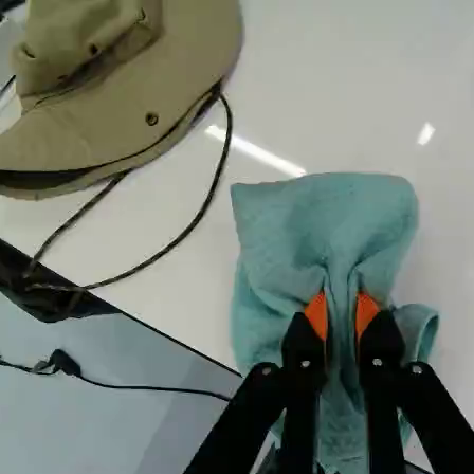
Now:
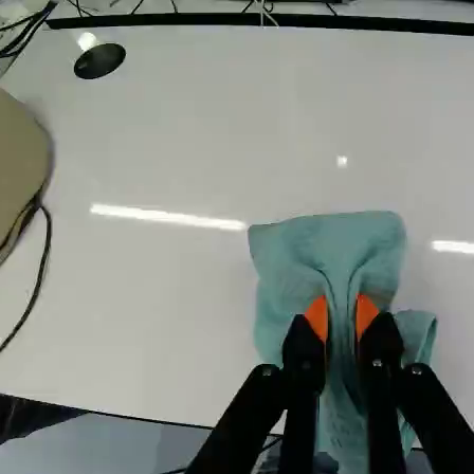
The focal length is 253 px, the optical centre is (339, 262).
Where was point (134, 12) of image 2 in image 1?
out of view
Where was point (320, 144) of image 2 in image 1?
out of view
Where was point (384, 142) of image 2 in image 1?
out of view
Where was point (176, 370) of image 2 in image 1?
hidden
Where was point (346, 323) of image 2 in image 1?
moved
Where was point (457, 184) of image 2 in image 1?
out of view
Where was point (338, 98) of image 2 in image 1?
out of view
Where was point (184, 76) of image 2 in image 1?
out of view
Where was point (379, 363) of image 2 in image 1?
on the gripper
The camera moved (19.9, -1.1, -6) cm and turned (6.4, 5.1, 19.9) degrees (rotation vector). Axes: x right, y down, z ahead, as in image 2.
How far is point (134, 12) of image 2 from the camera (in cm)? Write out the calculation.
Same point in image 1: out of view, so can't triangulate
Depth ≈ 44.3 cm
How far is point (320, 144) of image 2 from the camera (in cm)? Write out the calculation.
Same point in image 1: out of view, so can't triangulate
Depth ≈ 34.4 cm
